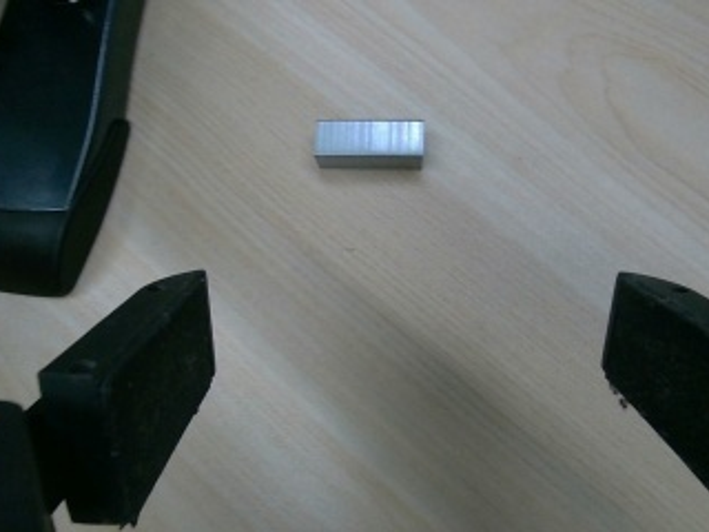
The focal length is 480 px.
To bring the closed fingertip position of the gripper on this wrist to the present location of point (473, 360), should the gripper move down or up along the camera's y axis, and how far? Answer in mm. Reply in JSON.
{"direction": "down", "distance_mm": 22}

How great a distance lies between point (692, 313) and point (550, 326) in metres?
0.07

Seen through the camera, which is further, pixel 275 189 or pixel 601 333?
pixel 275 189

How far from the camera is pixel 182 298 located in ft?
0.27

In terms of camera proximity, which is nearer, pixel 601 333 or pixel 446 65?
pixel 601 333

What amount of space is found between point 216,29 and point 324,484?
158 millimetres

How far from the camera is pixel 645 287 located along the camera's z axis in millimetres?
84

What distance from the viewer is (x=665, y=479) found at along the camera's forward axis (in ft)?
0.43

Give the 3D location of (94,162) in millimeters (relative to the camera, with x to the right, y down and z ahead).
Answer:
(-83, -33, 156)

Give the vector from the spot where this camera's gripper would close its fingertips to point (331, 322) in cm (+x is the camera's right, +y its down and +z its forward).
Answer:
(-1.9, 1.1, 3.8)

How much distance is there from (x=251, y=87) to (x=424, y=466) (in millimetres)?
136

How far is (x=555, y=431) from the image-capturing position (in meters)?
0.14

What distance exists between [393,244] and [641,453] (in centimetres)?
9.3

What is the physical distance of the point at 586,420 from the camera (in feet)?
0.45

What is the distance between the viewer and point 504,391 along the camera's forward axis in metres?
0.14

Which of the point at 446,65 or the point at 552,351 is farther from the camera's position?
the point at 446,65

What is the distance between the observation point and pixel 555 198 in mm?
149

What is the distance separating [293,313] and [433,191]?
5.9 centimetres

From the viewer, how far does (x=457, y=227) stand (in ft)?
0.49

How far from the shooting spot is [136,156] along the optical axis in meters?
0.17

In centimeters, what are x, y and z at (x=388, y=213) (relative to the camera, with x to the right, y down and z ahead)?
(1.1, -1.7, 15.4)

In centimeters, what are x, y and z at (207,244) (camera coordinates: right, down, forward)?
(-4.8, -0.7, 15.9)

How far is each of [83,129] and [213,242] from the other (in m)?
0.05

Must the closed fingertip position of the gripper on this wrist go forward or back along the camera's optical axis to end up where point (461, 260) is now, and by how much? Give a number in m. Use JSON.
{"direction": "forward", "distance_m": 0.036}

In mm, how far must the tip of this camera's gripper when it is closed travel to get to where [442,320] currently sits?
38
